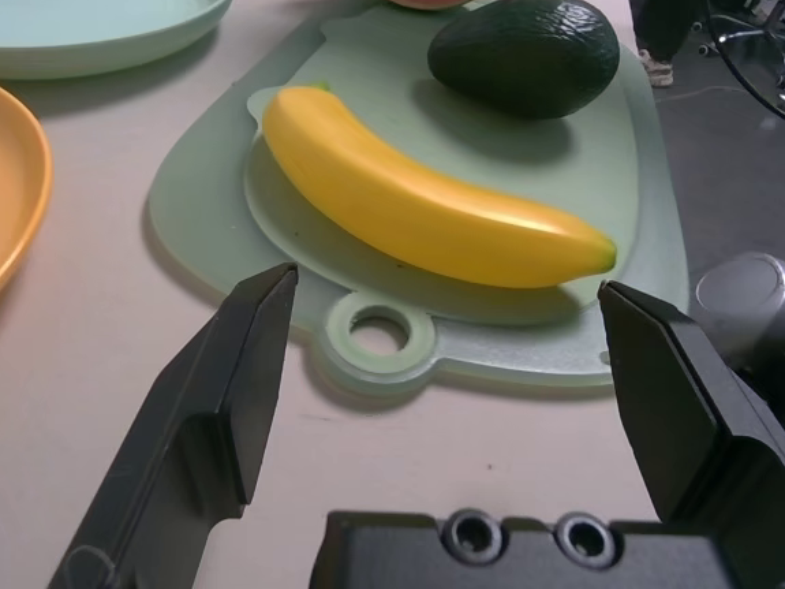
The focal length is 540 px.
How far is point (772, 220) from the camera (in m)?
1.561
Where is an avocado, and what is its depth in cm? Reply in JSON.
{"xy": [533, 56], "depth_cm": 23.8}
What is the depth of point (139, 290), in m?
0.172
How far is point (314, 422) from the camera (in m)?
0.147
